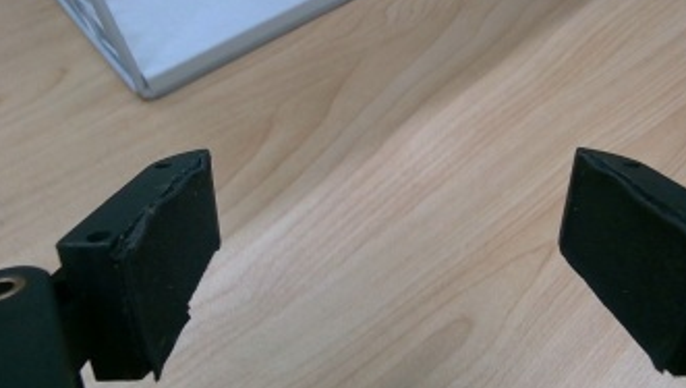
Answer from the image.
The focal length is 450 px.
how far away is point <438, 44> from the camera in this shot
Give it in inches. 9.8 in
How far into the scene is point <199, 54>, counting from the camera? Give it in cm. 22.9 cm
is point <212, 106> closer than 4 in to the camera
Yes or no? No
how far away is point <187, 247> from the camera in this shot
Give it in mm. 89 mm
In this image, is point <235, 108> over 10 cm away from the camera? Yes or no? Yes
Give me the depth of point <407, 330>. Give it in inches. 6.5 in
